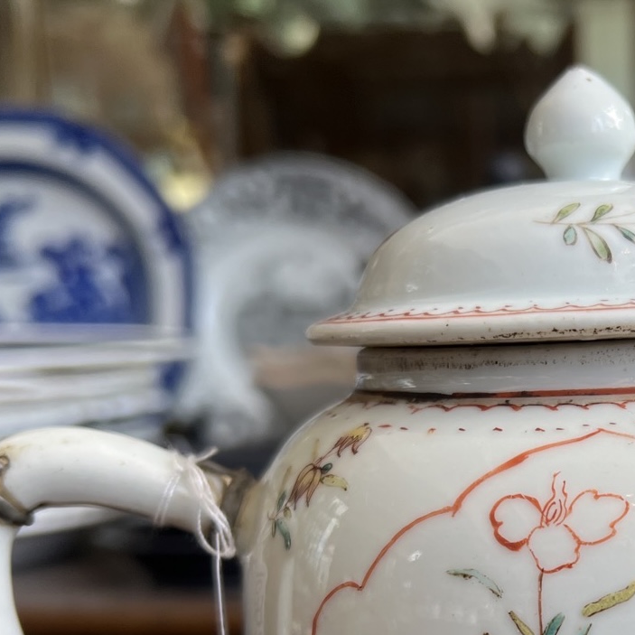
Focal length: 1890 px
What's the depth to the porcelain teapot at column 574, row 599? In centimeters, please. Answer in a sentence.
From the viewpoint of this photo, the porcelain teapot at column 574, row 599 is 28.9 centimeters away.
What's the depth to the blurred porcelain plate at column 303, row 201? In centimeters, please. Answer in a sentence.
From the viewpoint of this photo, the blurred porcelain plate at column 303, row 201 is 84.7 centimeters away.
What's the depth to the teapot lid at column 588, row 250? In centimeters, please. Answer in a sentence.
From the viewpoint of this photo, the teapot lid at column 588, row 250 is 30.4 centimeters away.
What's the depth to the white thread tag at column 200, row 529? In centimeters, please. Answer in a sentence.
From the viewpoint of this photo, the white thread tag at column 200, row 529 is 33.0 centimeters away.
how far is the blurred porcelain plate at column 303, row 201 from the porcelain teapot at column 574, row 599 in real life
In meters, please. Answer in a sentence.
Taking depth into account, the porcelain teapot at column 574, row 599 and the blurred porcelain plate at column 303, row 201 are 0.592 meters apart.
